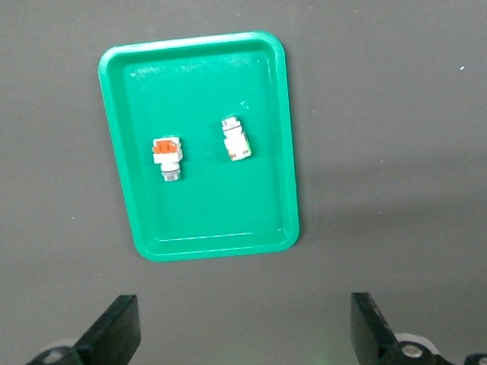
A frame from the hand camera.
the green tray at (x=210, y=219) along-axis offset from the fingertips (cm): 43
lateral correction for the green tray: left
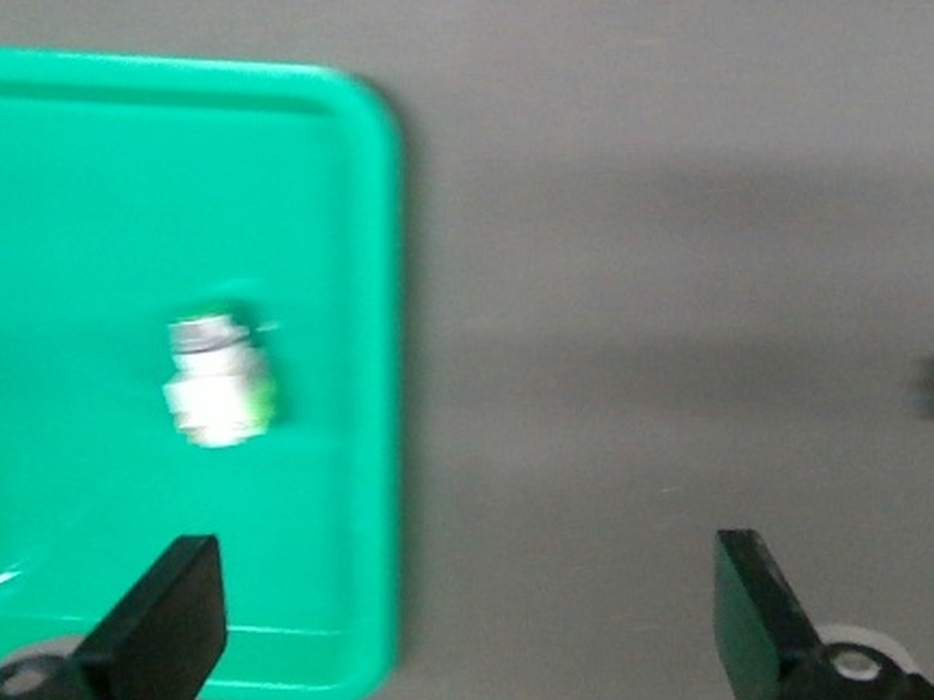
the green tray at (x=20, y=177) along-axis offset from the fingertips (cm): 23
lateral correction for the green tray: left
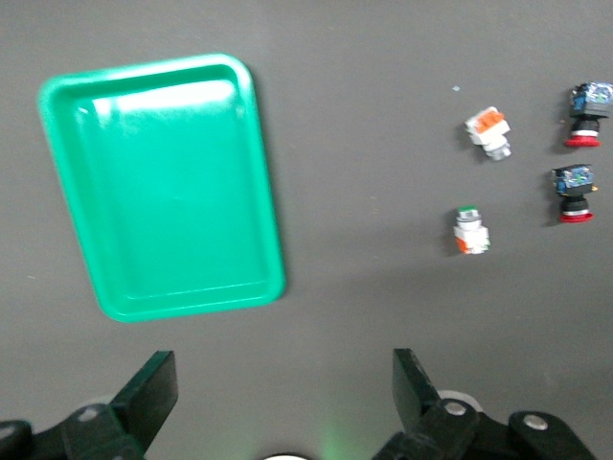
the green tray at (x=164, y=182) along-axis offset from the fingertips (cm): 35
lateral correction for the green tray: left
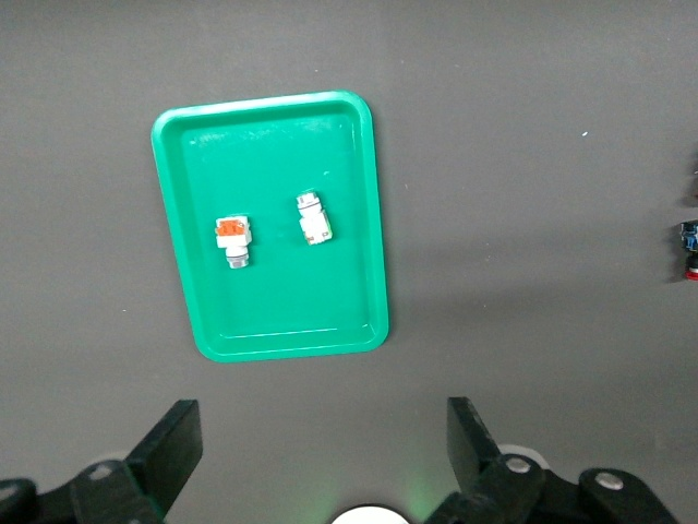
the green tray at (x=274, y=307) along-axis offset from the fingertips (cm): 42
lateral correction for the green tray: left
